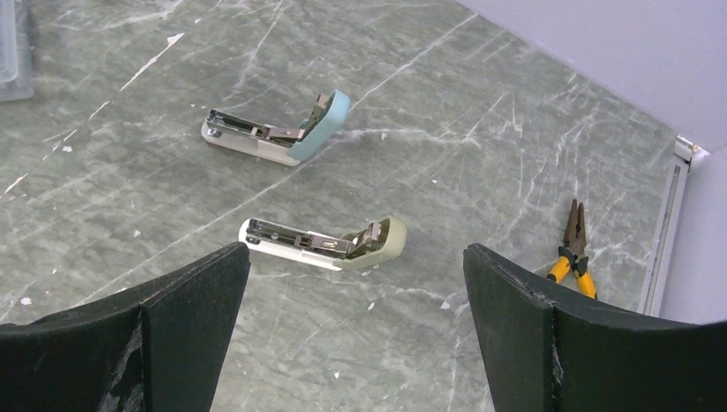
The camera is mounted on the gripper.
- Quick one: depth of point <241, 81>? (in centimeters)
= 41.6
- When you look at this photo, can you tell me which of the two, the blue stapler near <274, 142> or the wall near <600, 43>, is positioned farther away from the camera that took it?
= wall
- Please report the distance between the lens and point <443, 142>. (in centimeters)
= 43.6
- Compare the depth of point <577, 95> and point <444, 246>; which is closer to the camera?
= point <444, 246>
- Now find how far the wall near <600, 43> is from the blue stapler near <274, 142>. (in centimeters)
= 43.6
